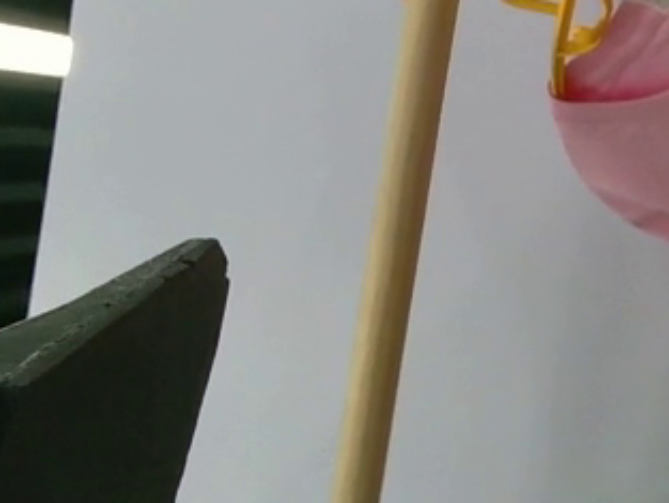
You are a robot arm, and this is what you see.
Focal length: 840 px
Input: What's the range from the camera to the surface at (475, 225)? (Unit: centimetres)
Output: Looks like 63.2 centimetres.
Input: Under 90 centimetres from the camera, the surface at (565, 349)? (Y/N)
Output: Y
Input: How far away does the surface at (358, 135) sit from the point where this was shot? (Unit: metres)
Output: About 0.669 metres.
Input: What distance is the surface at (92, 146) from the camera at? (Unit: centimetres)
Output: Its depth is about 75.9 centimetres.
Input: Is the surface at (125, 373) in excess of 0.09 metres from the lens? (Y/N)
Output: Y
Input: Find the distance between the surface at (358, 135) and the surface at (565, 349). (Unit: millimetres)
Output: That's roughly 232 millimetres.
